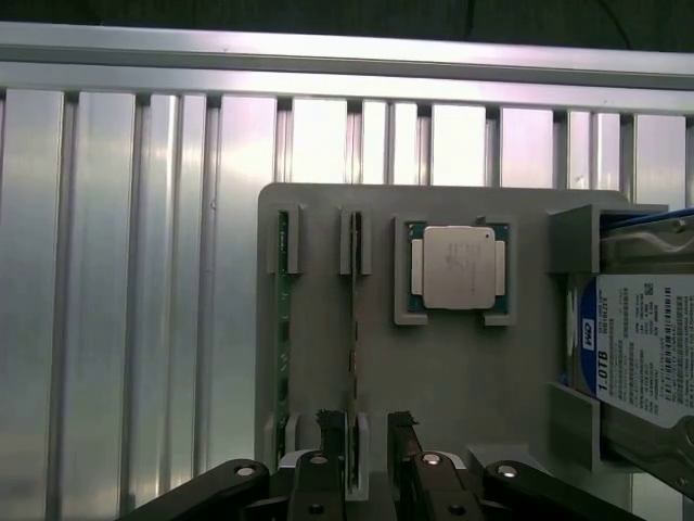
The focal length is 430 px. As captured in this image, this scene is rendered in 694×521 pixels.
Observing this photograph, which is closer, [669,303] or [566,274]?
[669,303]

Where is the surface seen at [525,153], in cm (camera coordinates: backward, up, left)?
(-24.5, 6.4, -10.3)

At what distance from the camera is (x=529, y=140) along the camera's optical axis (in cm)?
24.5

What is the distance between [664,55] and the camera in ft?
0.823

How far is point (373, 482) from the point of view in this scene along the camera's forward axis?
0.227 metres

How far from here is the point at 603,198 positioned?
0.240 m

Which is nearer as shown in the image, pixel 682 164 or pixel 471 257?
pixel 471 257

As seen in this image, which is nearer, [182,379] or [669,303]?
[669,303]

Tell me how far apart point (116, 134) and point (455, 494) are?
244 millimetres

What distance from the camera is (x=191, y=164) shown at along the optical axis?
239mm

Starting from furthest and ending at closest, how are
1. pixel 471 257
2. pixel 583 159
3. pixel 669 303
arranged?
pixel 583 159 > pixel 471 257 > pixel 669 303

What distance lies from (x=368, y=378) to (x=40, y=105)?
0.236 meters

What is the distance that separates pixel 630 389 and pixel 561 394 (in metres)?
0.047

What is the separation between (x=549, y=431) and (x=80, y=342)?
0.862 ft

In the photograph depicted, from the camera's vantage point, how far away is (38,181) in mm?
235

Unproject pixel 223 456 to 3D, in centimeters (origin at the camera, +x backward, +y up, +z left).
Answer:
(-23.2, -10.4, 6.7)

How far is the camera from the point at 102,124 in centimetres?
23.7

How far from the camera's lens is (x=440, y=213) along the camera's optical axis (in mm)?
235

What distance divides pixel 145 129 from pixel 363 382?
0.614ft

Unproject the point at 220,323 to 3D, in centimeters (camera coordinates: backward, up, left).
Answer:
(-23.4, -3.2, 6.9)

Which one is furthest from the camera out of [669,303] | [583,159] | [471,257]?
[583,159]

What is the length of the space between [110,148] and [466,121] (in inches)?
7.98

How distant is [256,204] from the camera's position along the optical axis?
23.7cm
